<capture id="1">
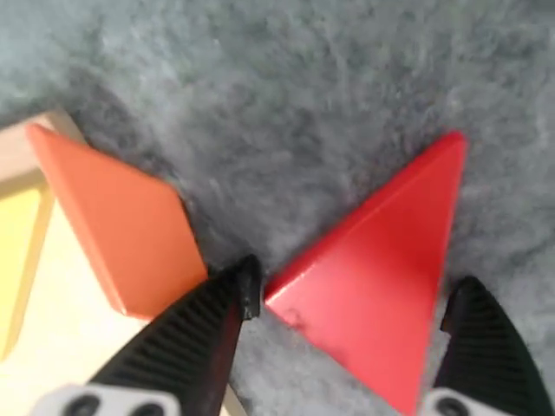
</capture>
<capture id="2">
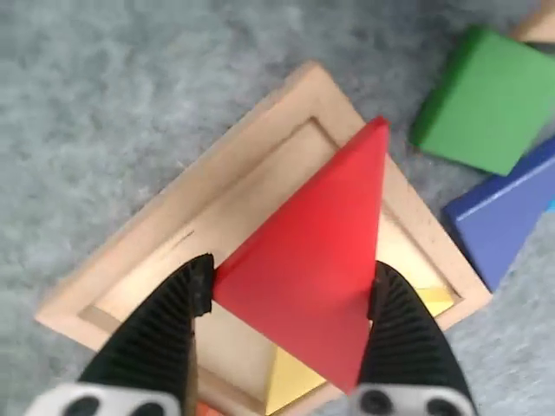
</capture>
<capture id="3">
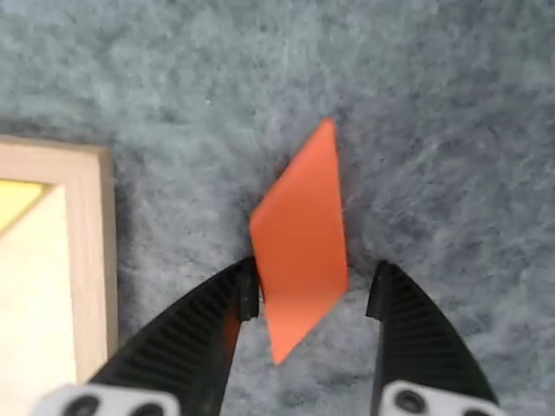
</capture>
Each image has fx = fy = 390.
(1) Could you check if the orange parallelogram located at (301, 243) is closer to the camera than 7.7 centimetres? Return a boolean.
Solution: false
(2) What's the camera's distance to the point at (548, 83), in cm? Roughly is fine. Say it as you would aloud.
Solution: eleven centimetres
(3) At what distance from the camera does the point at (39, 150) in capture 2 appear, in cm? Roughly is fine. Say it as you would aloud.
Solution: twelve centimetres
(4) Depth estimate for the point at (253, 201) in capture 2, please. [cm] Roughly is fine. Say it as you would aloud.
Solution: fifteen centimetres
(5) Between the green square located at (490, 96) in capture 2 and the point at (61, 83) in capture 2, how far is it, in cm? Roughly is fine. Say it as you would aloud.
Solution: fourteen centimetres
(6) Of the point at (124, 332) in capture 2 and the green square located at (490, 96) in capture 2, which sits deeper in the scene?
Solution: the green square located at (490, 96) in capture 2
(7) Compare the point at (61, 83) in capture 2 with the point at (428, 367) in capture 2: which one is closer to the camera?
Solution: the point at (428, 367) in capture 2
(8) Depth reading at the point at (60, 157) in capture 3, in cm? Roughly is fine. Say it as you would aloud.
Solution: ten centimetres
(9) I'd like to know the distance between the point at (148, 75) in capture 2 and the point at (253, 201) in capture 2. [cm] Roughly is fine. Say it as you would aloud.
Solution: six centimetres
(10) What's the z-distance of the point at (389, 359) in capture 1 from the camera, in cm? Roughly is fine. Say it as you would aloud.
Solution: thirteen centimetres
